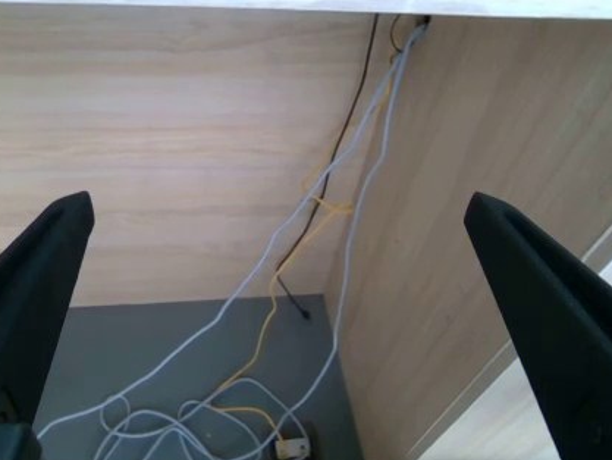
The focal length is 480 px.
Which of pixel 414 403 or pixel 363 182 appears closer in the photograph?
pixel 414 403

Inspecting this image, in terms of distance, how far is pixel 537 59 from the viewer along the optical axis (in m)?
0.515

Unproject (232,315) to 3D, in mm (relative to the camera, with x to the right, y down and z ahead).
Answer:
(-180, 206, 1137)

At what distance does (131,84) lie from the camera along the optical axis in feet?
2.376

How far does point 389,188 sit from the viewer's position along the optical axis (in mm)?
835

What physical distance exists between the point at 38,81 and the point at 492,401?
780mm

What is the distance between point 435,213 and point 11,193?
72.9cm

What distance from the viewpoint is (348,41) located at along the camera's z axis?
29.55 inches

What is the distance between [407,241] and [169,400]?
60.5cm

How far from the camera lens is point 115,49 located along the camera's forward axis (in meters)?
0.679

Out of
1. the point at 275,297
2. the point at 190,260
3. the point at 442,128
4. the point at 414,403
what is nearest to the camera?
the point at 442,128

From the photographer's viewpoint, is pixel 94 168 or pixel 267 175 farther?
pixel 267 175

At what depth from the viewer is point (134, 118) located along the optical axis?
767 mm

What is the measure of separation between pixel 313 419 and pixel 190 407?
265mm

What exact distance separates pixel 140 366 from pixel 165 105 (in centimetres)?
58.9

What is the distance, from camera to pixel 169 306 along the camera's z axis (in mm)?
1122

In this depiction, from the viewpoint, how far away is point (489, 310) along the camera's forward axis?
23.87 inches

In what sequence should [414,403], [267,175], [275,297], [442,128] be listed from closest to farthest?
[442,128] < [414,403] < [267,175] < [275,297]

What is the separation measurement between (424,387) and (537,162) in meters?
0.392

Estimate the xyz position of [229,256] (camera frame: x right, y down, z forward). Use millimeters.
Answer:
(-176, 63, 1071)

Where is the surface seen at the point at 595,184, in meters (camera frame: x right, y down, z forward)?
(0.252, -0.040, 0.457)

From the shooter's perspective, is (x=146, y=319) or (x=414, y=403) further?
(x=146, y=319)

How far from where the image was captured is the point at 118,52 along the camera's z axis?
68.4 centimetres
